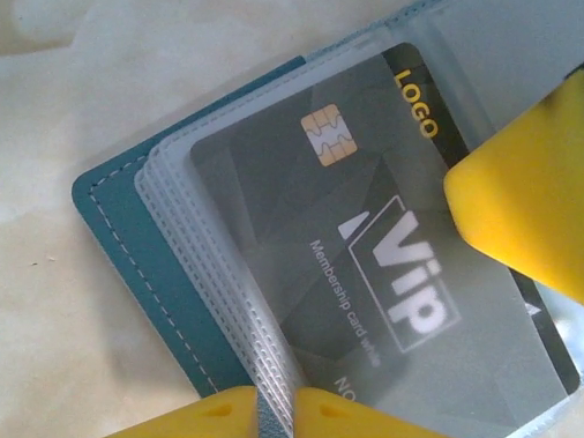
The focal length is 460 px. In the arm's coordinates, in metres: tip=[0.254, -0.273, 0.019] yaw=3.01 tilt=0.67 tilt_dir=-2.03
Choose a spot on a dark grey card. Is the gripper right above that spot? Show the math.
Dark grey card: pixel (350, 298)
Spot straight below the gripper: (276, 410)
Offset right in the picture ≈ 0.014 m
Offset up in the picture ≈ 0.023 m
Picture right, in the arm's axes = (cos(yaw), sin(yaw)) = (cos(3.01), sin(3.01)) = (-0.991, 0.131)
Picture up, in the arm's axes = (-sin(yaw), cos(yaw)) = (-0.131, -0.991)
Move = offset right × picture right + offset up × picture up = 0.014 × (-0.991, 0.131) + 0.023 × (-0.131, -0.991) = (-0.017, -0.021) m
Goal = tip + move = (0.254, -0.273) + (-0.017, -0.021) = (0.237, -0.294) m
Length of the move = √((-0.017)² + (-0.021)²) = 0.027 m
Lined up (within 0.02 m)? 0.027 ≥ 0.02, so no
